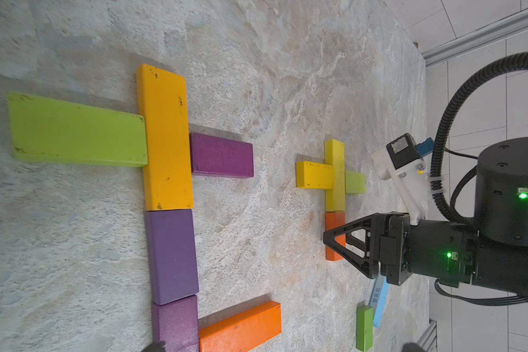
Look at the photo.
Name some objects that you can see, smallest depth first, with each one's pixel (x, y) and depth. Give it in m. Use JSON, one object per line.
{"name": "green block", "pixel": [43, 129], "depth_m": 0.123}
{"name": "yellow block", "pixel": [161, 94], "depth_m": 0.164}
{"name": "purple block", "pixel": [172, 254], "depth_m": 0.169}
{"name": "purple block", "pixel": [211, 156], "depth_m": 0.191}
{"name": "yellow block", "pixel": [310, 175], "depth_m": 0.282}
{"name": "yellow block", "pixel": [334, 149], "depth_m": 0.320}
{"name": "green block", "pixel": [355, 182], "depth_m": 0.357}
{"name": "green block", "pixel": [364, 313], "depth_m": 0.377}
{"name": "blue block", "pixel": [378, 299], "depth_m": 0.412}

